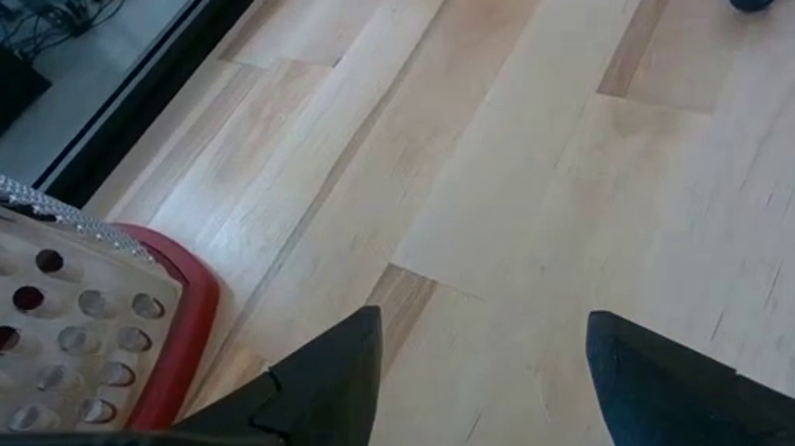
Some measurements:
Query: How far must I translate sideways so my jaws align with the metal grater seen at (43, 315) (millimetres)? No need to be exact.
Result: Left by 131 millimeters
